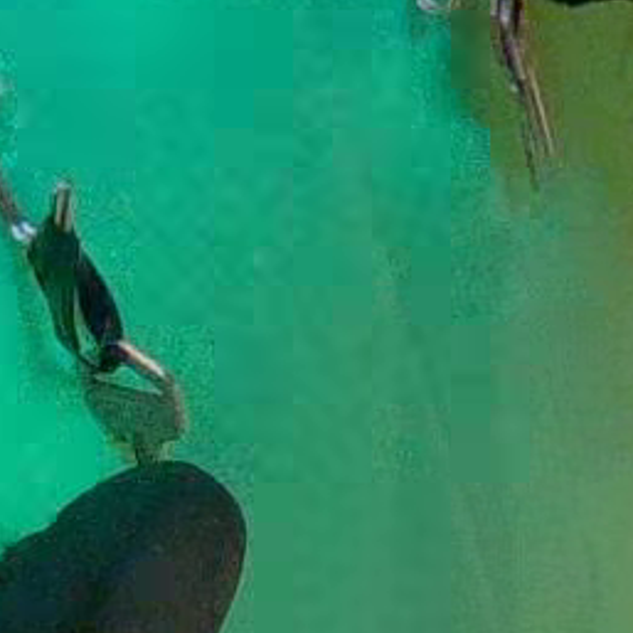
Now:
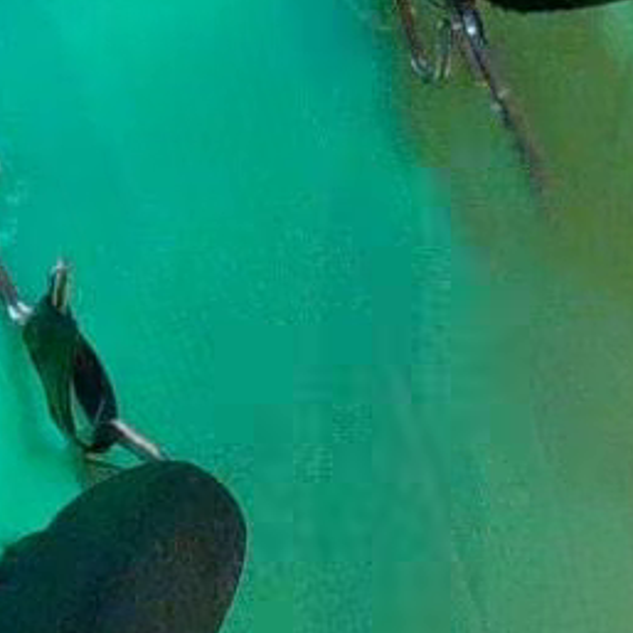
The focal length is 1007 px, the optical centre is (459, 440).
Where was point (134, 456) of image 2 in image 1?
[139, 378]
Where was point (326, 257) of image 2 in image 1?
[329, 194]
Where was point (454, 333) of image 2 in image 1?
[457, 276]
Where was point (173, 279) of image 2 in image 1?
[176, 209]
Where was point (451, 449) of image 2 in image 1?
[453, 392]
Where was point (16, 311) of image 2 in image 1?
[19, 232]
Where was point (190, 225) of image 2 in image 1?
[194, 156]
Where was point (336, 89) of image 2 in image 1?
[341, 25]
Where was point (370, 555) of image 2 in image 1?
[370, 493]
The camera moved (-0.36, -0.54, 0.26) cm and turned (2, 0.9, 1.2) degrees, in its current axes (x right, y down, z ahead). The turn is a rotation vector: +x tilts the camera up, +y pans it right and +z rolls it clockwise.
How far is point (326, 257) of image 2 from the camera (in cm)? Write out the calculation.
Same point in image 1: (329, 194)
Lens distortion: small
Corrected for the turn = (329, 194) rotated by (-2, -0.9, -1.2) degrees = (309, 233)
Shift in y = 233 - 257 = -24 px
Pixels from centre = 233 - 440 = -207 px
Depth = (focal length * move down - pixels from centre * move ahead) / shift = (1007 * (-0.54) - (-207) * 0.26) / (-24) = (-543.78 - (-53.82)) / (-24) = -489.96 / (-24) = 20.4 cm
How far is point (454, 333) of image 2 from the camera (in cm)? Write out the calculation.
Same point in image 1: (457, 276)
Lens distortion: small
Corrected for the turn = (457, 276) rotated by (-2, -0.9, -1.2) degrees = (438, 312)
Shift in y = 312 - 333 = -21 px
Pixels from centre = 312 - 440 = -128 px
Depth = (focal length * move down - pixels from centre * move ahead) / shift = (1007 * (-0.54) - (-128) * 0.26) / (-21) = (-543.78 - (-33.28)) / (-21) = -510.5 / (-21) = 24.3 cm
